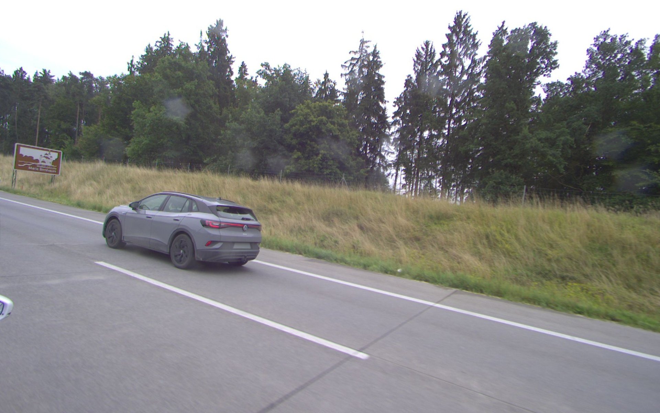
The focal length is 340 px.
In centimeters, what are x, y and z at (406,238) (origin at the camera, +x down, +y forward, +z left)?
(102, 1614, -355)

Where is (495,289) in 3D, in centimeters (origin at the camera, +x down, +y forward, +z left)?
(217, 1035, -500)

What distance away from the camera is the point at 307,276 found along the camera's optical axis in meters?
8.58

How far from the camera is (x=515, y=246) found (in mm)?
14333

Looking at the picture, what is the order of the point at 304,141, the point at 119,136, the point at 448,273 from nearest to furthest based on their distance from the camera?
the point at 448,273 → the point at 304,141 → the point at 119,136

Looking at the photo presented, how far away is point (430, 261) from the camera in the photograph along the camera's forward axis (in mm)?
13588

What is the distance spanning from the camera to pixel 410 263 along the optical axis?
11716 millimetres

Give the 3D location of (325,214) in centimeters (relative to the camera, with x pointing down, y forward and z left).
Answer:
(-7, 1920, 33)

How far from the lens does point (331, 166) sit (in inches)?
1226

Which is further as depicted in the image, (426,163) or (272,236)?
(426,163)

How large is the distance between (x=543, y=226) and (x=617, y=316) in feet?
21.9

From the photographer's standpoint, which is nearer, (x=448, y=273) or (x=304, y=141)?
(x=448, y=273)

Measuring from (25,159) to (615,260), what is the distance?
44593 mm

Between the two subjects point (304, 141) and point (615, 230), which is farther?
point (304, 141)

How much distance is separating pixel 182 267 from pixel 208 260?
992mm

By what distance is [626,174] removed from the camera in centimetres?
3133

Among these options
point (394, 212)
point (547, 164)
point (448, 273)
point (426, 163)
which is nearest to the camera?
point (448, 273)

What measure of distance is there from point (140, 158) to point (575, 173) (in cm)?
5917

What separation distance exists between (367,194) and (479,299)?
12.3 meters

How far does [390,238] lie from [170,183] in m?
20.5

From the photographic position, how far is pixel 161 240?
763cm

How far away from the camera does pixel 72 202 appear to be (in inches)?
964

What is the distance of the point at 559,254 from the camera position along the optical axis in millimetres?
13443
